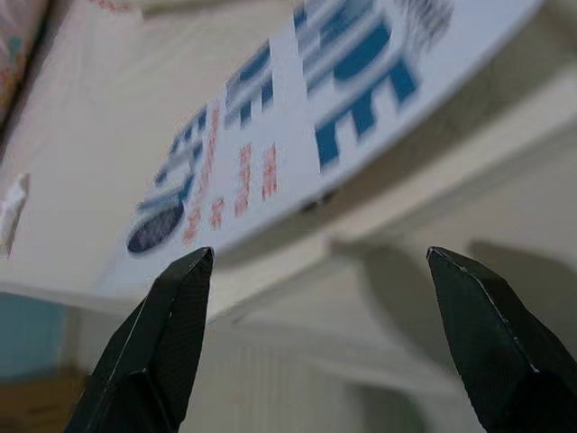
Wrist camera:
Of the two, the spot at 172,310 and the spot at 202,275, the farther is the spot at 202,275.
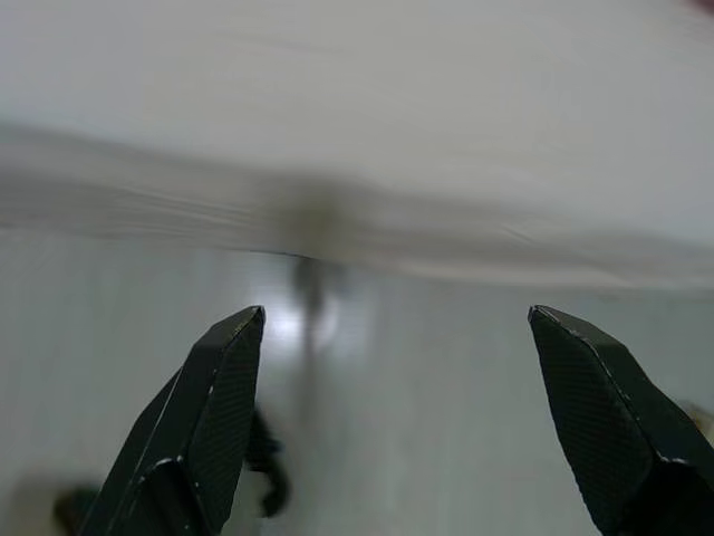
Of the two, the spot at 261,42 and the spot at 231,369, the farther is the spot at 261,42.
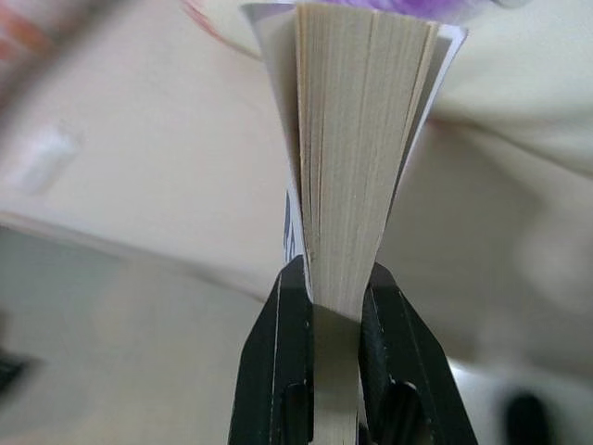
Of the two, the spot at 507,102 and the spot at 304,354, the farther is the spot at 507,102.
